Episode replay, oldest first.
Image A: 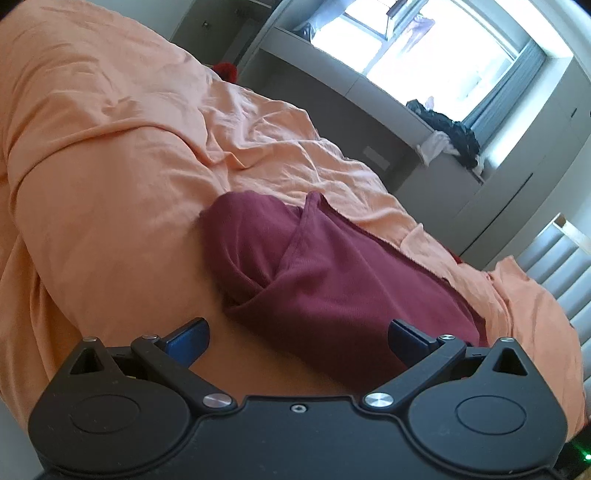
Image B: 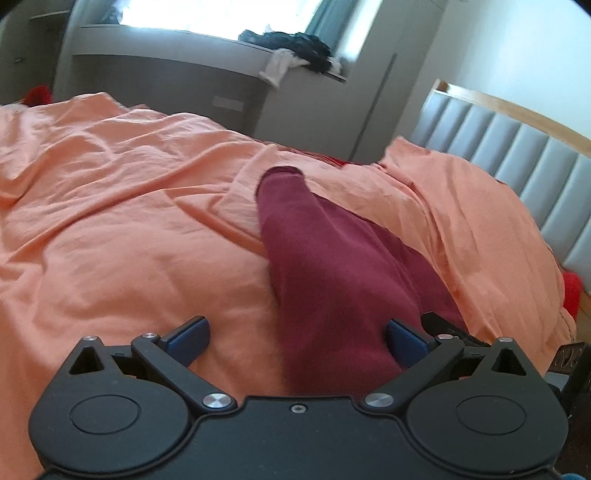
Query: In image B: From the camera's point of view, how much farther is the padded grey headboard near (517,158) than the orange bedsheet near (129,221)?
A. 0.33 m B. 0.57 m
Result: B
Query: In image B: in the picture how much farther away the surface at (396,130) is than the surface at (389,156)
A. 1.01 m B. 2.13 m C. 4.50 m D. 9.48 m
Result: A
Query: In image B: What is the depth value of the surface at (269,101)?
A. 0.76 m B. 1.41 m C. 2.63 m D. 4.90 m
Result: B
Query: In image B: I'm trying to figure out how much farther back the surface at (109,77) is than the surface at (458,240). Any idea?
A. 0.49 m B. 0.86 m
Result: B
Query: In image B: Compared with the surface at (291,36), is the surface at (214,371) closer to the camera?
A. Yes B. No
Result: A
